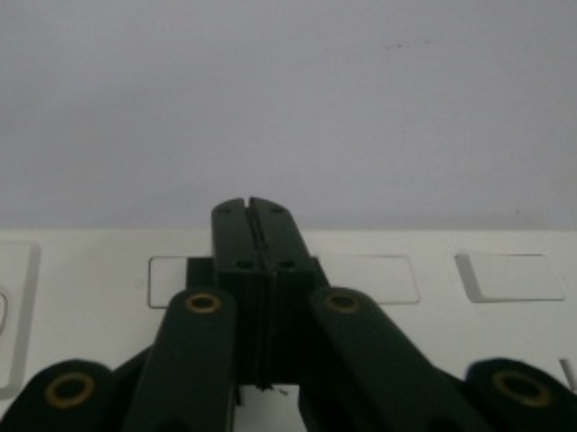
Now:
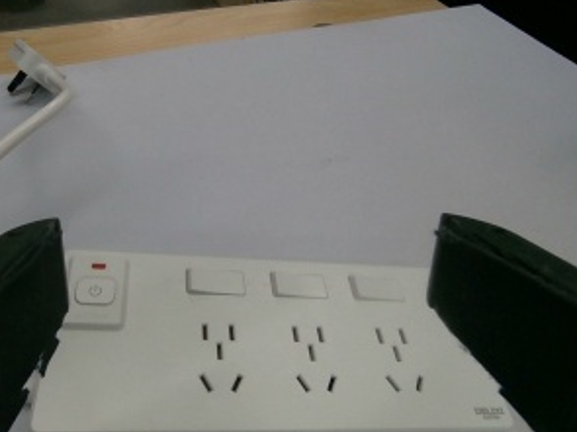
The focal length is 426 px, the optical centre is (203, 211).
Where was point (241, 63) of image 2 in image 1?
out of view
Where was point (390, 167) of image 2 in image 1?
[496, 52]
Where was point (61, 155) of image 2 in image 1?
out of view
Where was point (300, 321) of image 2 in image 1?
hidden
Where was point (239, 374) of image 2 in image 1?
out of view
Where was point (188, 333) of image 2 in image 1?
hidden
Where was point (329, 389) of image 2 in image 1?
out of view
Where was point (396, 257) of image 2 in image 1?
[517, 203]
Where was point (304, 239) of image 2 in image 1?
[362, 180]
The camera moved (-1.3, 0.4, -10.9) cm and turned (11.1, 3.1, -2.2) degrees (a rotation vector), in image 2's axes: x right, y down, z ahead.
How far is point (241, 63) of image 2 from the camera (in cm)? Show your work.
Same point in image 1: out of view, so can't triangulate
Estimated depth ~ 39.6 cm
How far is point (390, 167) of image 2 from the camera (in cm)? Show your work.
Same point in image 1: (496, 52)
Lens distortion: small
Corrected for the turn = (496, 52) rotated by (-11.1, -3.1, 2.2) degrees = (454, 154)
Disparity in x = 454 - 390 = 64 px
Pixels from centre = 454 - 203 = 251 px
Depth = (focal length * move right - pixels from centre * move ahead) / disparity = (426 * (-1.3) - 251 * (-10.9)) / 64 = (-553.8 - (-2735.9)) / 64 = 2182.1 / 64 = 34.1 cm
